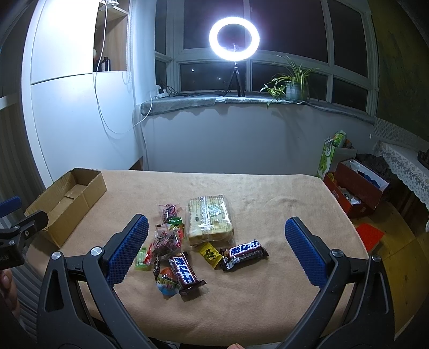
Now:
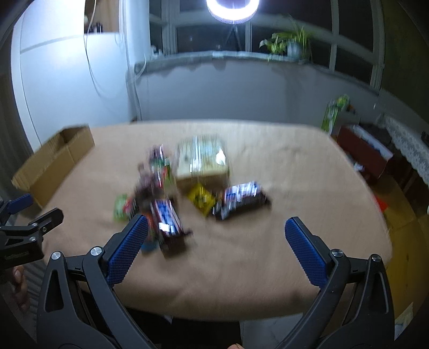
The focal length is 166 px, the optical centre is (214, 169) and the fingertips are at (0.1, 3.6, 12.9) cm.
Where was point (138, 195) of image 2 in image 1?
[158, 249]
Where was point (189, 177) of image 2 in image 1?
[201, 235]
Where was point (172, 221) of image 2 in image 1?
[188, 271]
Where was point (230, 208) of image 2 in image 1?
[235, 260]
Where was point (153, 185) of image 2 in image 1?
[171, 243]
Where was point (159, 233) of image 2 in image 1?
[178, 281]
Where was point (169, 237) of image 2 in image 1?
[186, 284]
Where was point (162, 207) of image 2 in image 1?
[179, 259]
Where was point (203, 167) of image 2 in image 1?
[212, 226]
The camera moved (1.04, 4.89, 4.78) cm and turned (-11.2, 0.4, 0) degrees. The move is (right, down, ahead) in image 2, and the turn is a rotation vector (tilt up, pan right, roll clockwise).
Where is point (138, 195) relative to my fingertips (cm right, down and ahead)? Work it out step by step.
Same point in image 1: (158, 249)
Lens distortion: too large to triangulate
Depth ≈ 20.8 cm
Right of the camera ≈ -10.5 cm
Down from the camera ≈ 3.5 cm
Offset = (right, down, depth) − fingertips = (-10.5, 3.5, 20.8) − (0.1, 3.6, 12.9) = (-10.6, -0.1, 7.9) cm
Is that point where the fingertips would close? no
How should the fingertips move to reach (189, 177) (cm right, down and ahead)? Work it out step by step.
Same point in image 1: (201, 235)
Lens distortion: too large to triangulate
Depth ≈ 23.2 cm
Right of the camera = (x − centre x) × depth / focal length = (189 − 214) × 23.2 / 166 = -3.5 cm
Down from the camera = (y − centre y) × depth / focal length = (177 − 169) × 23.2 / 166 = 1.1 cm
Offset = (right, down, depth) − fingertips = (-3.5, 1.1, 23.2) − (0.1, 3.6, 12.9) = (-3.6, -2.5, 10.3) cm
Is that point where the fingertips would close? no
